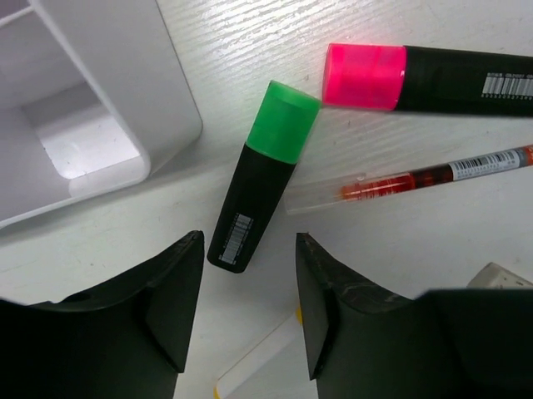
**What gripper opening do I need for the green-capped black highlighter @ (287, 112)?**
Roughly 2.6 centimetres

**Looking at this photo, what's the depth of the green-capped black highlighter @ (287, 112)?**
Roughly 14.7 centimetres

